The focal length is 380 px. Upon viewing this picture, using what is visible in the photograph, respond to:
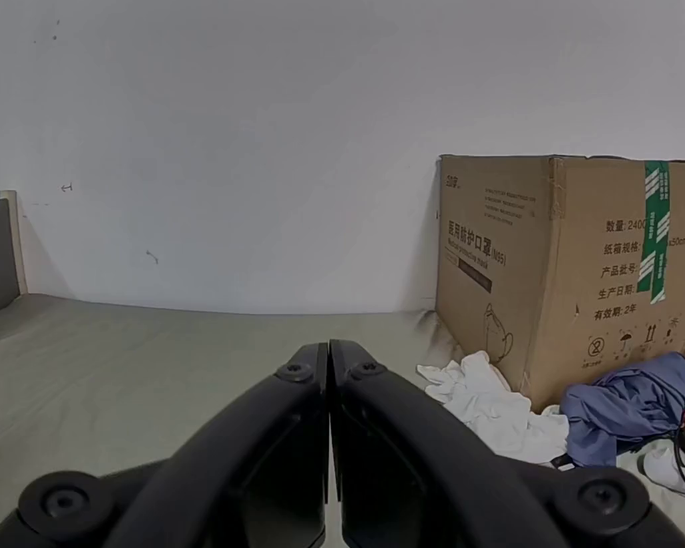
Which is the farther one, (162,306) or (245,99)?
(162,306)

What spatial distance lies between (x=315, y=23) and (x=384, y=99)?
32.4 centimetres

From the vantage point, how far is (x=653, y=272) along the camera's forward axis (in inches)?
23.38

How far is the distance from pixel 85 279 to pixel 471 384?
48.96 inches

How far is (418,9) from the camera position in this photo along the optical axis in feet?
3.159

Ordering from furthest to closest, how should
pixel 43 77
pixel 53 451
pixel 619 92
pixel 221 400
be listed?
1. pixel 619 92
2. pixel 43 77
3. pixel 221 400
4. pixel 53 451

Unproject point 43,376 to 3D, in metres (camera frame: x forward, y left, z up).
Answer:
(0.686, 0.668, -0.280)

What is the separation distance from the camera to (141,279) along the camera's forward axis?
117.0 cm

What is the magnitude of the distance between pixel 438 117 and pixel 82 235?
126.0 centimetres

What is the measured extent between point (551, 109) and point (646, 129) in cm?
50.4

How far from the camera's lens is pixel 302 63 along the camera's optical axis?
1.001 m

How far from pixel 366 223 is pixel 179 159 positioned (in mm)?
615

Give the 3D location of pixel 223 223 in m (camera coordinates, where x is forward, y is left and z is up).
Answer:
(1.130, 0.366, 0.145)

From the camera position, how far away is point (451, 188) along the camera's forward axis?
1.025 m

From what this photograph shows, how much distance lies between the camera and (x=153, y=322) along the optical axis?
3.518 feet

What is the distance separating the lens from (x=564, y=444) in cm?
54.2

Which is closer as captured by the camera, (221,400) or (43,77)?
(221,400)

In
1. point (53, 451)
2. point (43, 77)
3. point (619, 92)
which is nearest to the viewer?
point (53, 451)

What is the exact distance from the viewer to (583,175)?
53.1 centimetres

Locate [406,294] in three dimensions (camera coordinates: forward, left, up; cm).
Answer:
(123.1, -20.5, -6.9)

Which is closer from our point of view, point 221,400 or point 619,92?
point 221,400

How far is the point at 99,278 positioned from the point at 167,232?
0.331 meters

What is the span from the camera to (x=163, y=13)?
917mm
